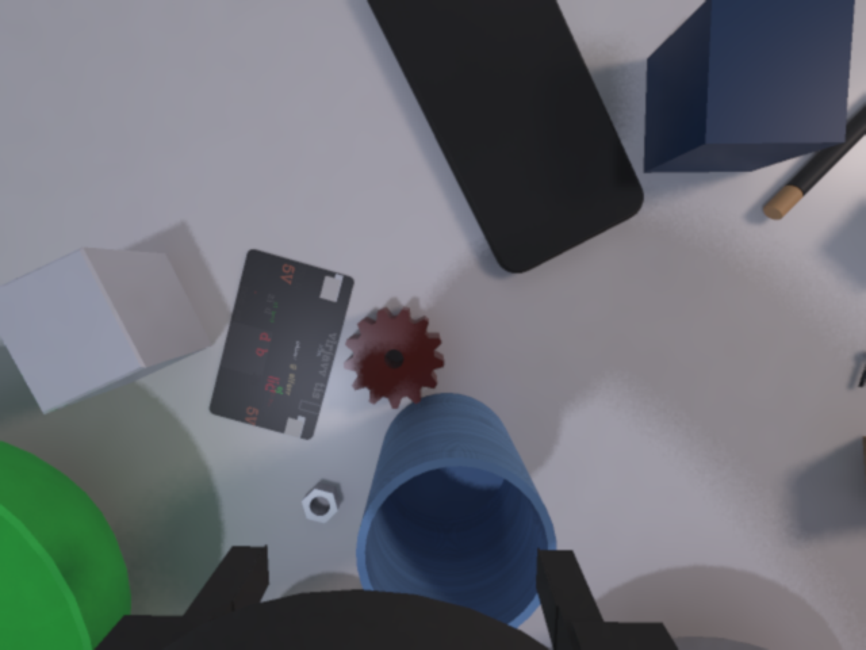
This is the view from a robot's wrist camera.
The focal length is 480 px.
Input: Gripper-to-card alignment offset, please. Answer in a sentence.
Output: Adjust 70 millimeters left and 35 millimeters up.
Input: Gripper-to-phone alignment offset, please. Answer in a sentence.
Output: Adjust 44 millimeters right and 140 millimeters up.
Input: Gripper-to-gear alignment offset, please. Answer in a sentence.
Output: Adjust 14 millimeters left and 27 millimeters up.
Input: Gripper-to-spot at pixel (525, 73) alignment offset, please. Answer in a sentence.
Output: Adjust 48 millimeters right and 161 millimeters up.
